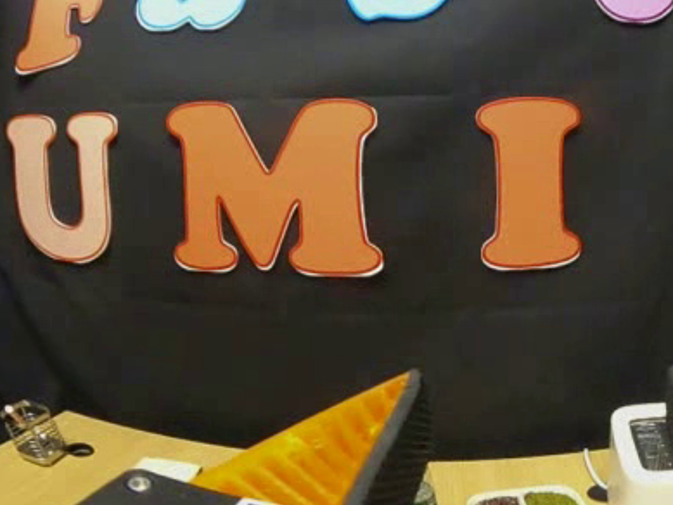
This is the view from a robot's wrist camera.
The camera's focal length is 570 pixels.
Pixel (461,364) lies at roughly 0.891 metres from the camera.
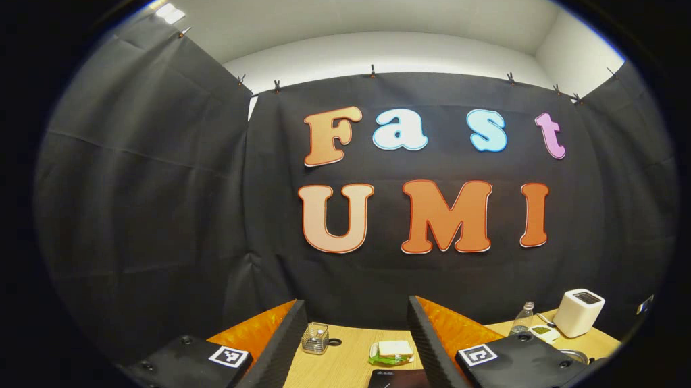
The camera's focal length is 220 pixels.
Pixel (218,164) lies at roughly 0.799 metres from the camera.
